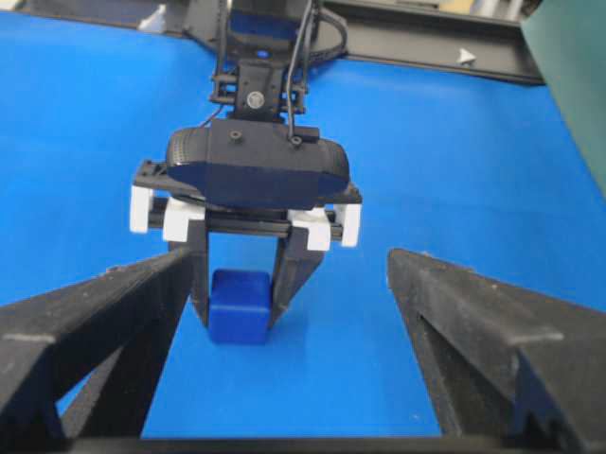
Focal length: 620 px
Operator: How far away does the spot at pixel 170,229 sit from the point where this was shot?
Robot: About 344 mm from the camera.
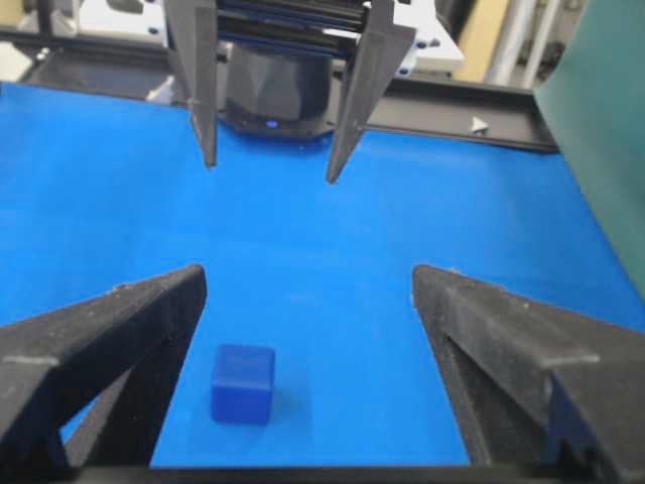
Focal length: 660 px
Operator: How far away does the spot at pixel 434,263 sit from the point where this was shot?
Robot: About 619 mm from the camera.
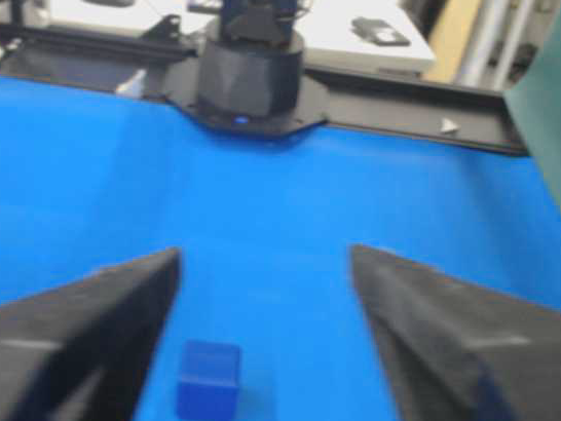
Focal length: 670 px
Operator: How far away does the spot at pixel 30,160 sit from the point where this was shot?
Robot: About 648 mm from the camera.
